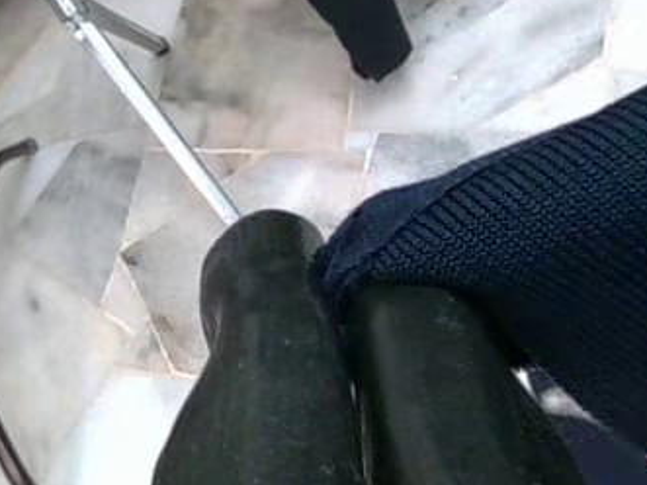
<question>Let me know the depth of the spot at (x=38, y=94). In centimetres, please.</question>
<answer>around 124.4 centimetres</answer>
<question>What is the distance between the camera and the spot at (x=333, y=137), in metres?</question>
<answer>around 0.971 metres</answer>
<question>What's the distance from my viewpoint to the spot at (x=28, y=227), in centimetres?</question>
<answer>around 110.2 centimetres</answer>
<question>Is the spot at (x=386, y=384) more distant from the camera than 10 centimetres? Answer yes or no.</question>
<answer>no</answer>
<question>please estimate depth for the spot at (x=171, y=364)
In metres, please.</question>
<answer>around 0.907 metres</answer>
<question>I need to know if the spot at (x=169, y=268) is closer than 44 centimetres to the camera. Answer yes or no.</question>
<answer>no</answer>
